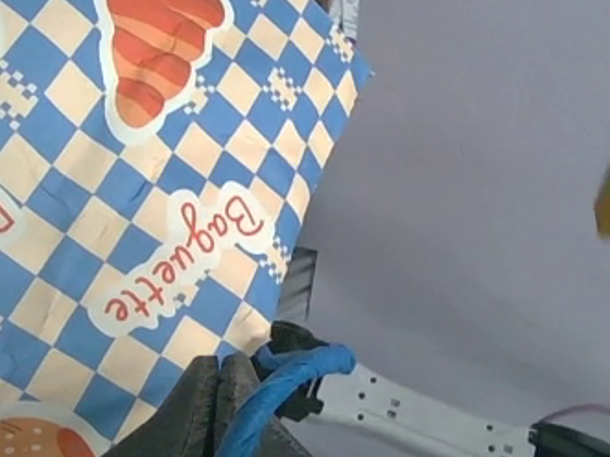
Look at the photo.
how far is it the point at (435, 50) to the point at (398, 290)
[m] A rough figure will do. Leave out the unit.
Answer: 0.30
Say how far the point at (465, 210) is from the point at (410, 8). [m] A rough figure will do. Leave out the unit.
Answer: 0.25
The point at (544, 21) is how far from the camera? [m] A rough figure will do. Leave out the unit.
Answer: 0.81
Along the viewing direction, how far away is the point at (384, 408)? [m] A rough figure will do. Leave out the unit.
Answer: 0.62
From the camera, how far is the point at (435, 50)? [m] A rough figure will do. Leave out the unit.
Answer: 0.86
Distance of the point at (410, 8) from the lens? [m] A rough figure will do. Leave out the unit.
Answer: 0.86
